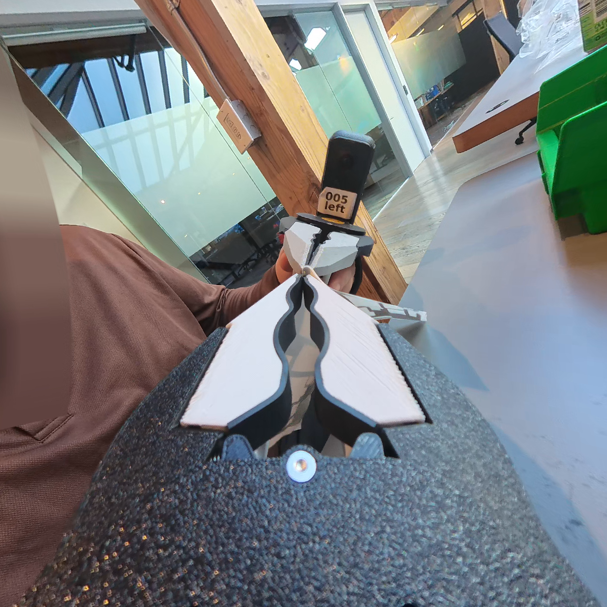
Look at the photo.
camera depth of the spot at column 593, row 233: 8.6 inches
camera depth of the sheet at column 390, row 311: 8.2 inches
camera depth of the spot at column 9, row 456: 7.7 inches
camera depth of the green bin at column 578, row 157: 7.3 inches
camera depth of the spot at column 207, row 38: 25.7 inches
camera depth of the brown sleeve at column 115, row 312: 11.8 inches
